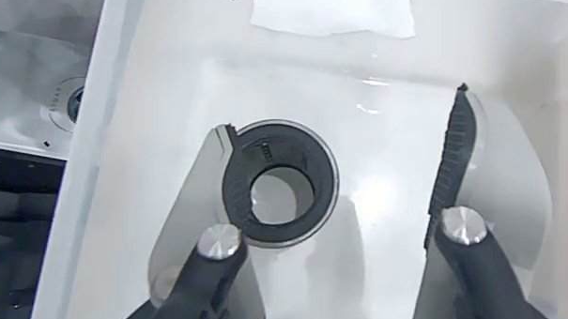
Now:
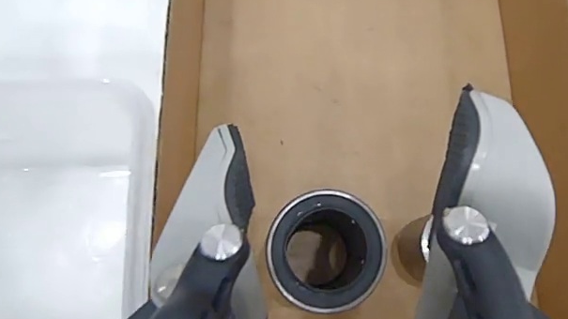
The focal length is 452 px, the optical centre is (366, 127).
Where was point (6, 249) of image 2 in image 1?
[340, 148]
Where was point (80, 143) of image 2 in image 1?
[449, 57]
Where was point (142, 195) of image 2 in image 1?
out of view
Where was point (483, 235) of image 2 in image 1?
on the gripper
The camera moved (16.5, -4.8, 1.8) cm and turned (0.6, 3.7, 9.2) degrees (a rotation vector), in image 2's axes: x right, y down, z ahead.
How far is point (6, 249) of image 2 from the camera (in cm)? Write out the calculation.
Match in image 1: (340, 148)
Lens distortion: too large to triangulate
Depth by eye ≈ 23.5 cm
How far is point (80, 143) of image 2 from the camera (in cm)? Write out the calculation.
Match in image 1: (449, 57)
Lens distortion: small
Corrected for the turn = (449, 57) rotated by (-0.6, -3.7, -9.2) degrees = (407, 53)
Shift in x = 407 − 80 = 327 px
Pixels from centre = 407 − 366 = 41 px
Depth = (focal length × move right − pixels from centre × move ahead) ÷ shift = (452 × 16.5 − 41 × 1.8) ÷ 327 = (7458 − 73.8) ÷ 327 = 7384.2 ÷ 327 = 22.6 cm
